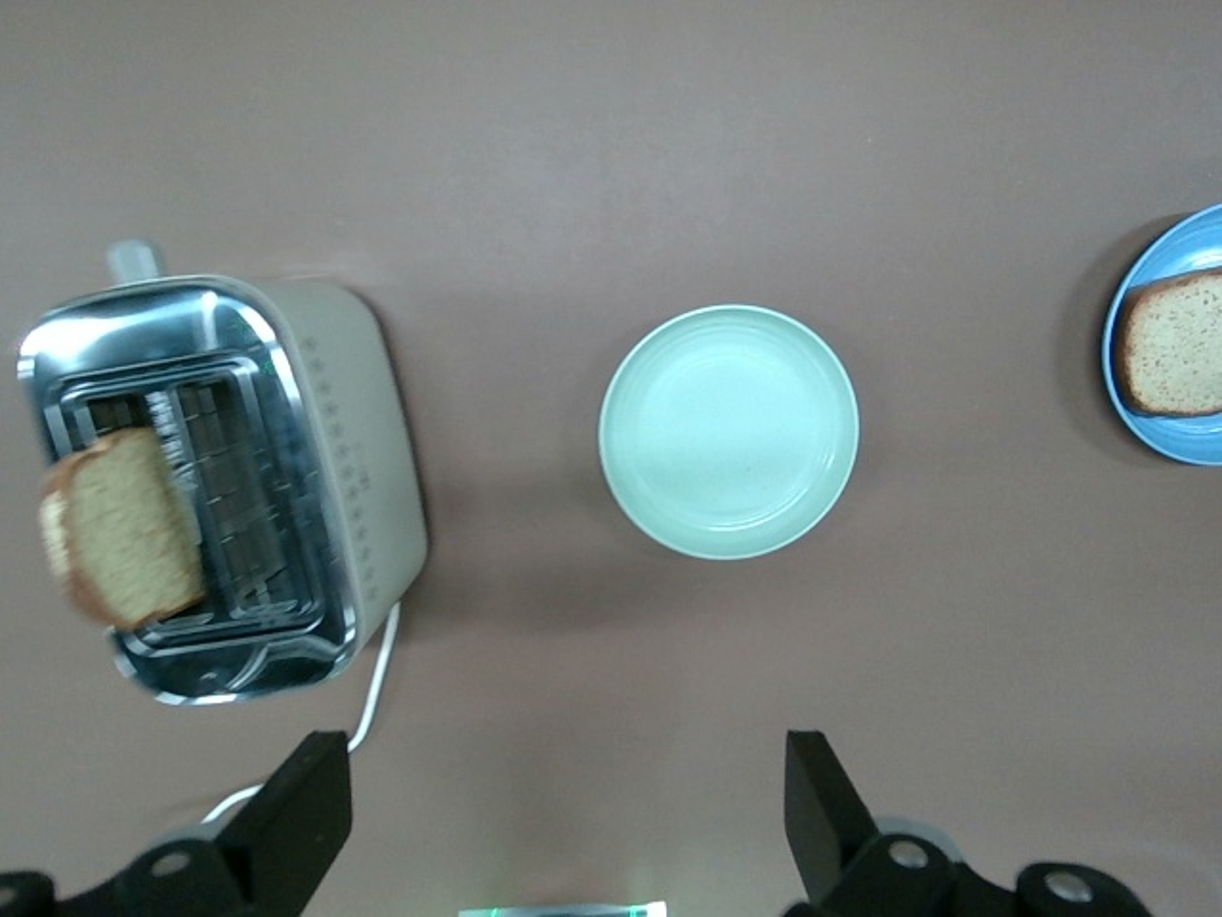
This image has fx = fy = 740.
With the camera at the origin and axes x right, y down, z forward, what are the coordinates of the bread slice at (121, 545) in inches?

[-10.7, 1.7, 15.8]

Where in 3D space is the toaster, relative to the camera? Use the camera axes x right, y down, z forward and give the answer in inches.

[-7.7, -1.8, 15.9]

